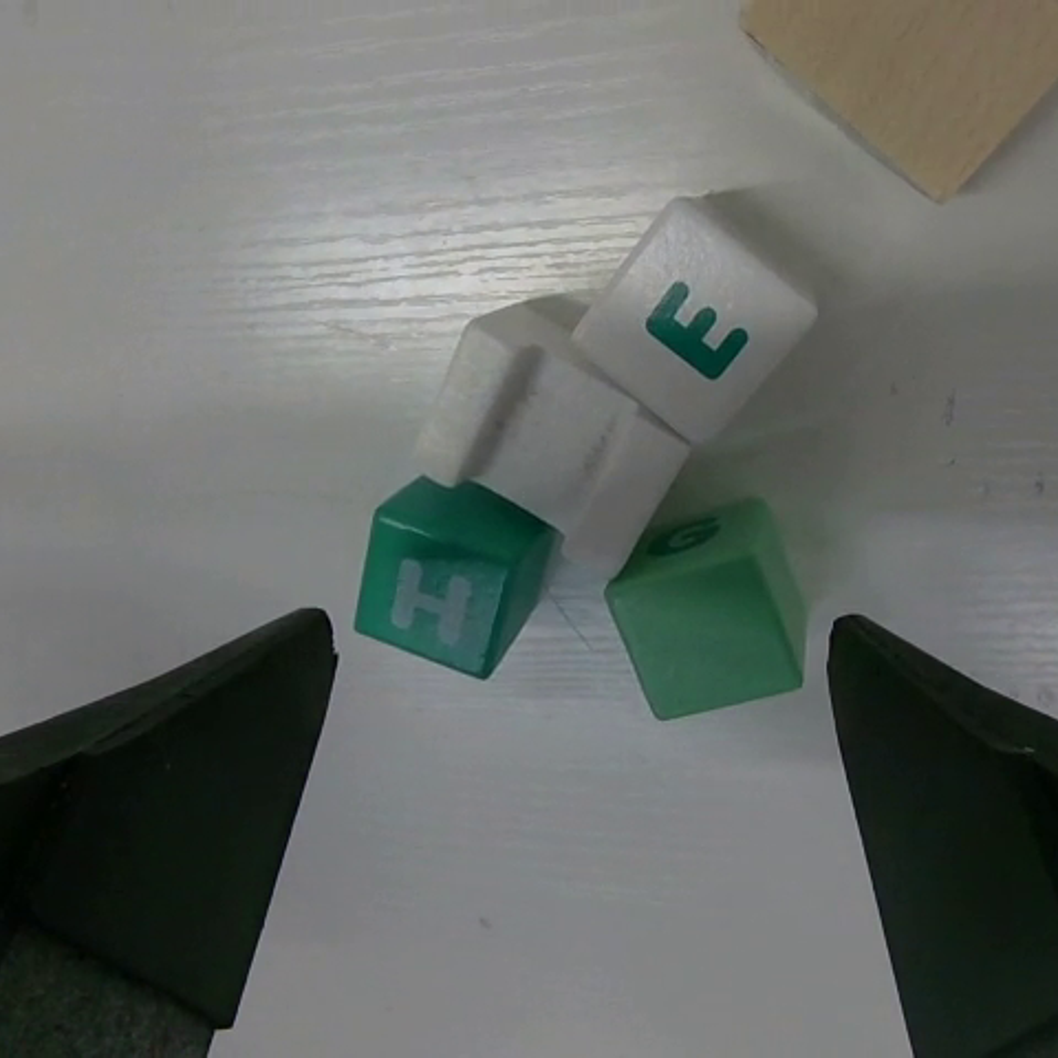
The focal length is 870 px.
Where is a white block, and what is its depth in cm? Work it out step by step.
Position in the image: (702, 318)
Edge pixels: (630, 394), (752, 252)
Span in pixels = √((752 - 630)² + (394 - 252)²) = 187 px
Physical span ≈ 3.0 cm
Depth = focal length · physical span / span in pixels = 870 · 3.0 / 187 = 14.0 cm
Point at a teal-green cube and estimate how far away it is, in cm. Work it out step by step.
Position in the image: (706, 600)
Edge pixels: (682, 522), (738, 703)
Span in pixels = √((738 - 682)² + (703 - 522)²) = 189 px
Physical span ≈ 3.7 cm
Depth = focal length · physical span / span in pixels = 870 · 3.7 / 189 = 17.0 cm
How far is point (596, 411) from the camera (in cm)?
15.5
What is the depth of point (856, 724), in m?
0.132
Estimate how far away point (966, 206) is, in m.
0.151
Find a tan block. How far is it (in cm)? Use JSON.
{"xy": [935, 78], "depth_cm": 12.7}
